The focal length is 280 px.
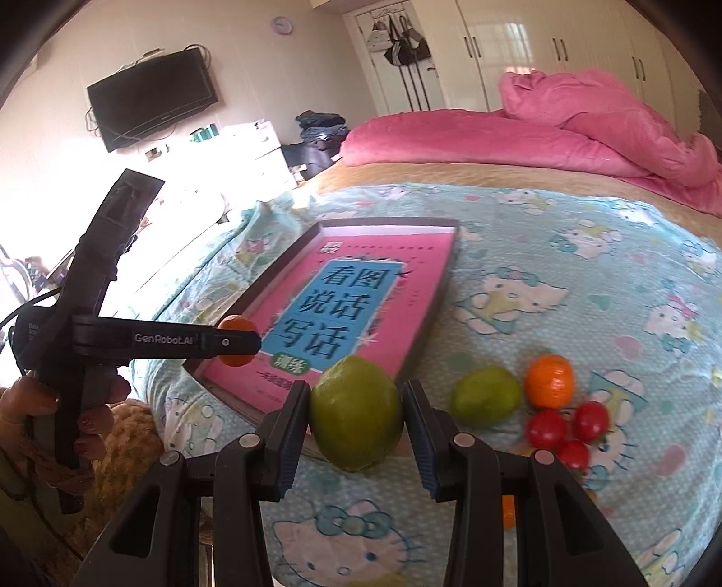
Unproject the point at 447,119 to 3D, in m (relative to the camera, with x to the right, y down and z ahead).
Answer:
(0.285, -0.624, 0.684)

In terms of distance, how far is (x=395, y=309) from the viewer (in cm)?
27.3

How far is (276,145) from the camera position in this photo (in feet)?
4.507

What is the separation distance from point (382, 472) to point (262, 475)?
13.3cm

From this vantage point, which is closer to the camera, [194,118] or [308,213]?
[308,213]

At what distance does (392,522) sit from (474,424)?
8.8 centimetres

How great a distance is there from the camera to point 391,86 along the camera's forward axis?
7.899ft

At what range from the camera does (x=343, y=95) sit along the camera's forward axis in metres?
2.203

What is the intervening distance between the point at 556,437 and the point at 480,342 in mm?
109

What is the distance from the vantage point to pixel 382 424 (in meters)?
0.096

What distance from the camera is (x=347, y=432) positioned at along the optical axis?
0.307 feet

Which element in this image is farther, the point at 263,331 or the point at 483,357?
the point at 263,331

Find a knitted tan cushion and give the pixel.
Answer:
(127, 443)

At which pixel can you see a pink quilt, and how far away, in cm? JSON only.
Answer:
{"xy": [564, 136], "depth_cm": 44.7}

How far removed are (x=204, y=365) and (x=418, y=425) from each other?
0.927ft

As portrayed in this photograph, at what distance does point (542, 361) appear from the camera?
0.166 metres

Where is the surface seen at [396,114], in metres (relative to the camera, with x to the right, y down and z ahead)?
(0.138, -0.714, 0.789)

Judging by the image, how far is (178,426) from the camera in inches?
9.66

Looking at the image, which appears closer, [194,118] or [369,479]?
[369,479]

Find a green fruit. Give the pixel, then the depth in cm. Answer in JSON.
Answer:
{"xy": [357, 411], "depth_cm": 9.6}
